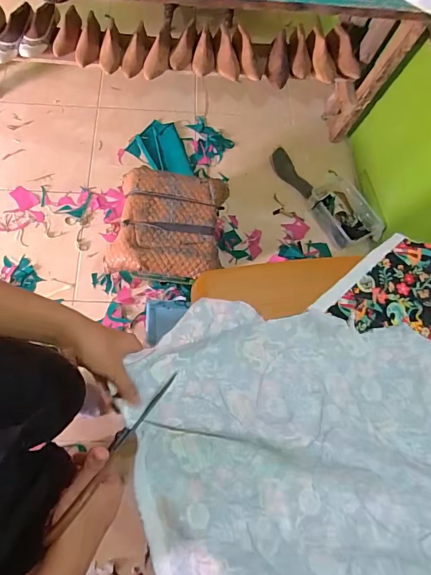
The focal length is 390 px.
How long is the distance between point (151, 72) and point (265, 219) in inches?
26.48

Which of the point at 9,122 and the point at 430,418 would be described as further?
the point at 9,122

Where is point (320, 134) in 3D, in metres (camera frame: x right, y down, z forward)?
(0.443, -0.661, 1.639)

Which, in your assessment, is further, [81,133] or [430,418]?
[81,133]

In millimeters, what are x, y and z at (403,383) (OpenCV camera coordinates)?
(248, 122, 582)

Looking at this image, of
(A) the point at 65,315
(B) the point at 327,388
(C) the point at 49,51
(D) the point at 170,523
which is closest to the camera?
(A) the point at 65,315

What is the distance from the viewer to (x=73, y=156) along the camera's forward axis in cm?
138.3

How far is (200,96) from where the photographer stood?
1509 mm

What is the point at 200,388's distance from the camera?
517 millimetres

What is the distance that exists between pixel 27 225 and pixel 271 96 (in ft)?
3.85

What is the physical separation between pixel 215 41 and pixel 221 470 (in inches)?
53.72

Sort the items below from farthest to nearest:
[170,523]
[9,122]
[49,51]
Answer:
[9,122] → [49,51] → [170,523]

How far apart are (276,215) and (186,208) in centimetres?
48.3

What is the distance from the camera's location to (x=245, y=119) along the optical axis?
1.66m

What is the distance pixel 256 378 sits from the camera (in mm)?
537

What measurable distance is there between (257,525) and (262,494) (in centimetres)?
3.2

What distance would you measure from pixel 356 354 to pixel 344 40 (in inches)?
54.19

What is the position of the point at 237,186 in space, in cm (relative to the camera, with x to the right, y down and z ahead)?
(8.2, -39.9, 148.4)

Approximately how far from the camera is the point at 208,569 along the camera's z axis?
1.568 ft

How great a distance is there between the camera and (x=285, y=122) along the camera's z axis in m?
1.64

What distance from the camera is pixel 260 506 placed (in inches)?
20.12

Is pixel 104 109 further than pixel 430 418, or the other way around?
pixel 104 109

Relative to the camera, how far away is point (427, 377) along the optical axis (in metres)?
0.59
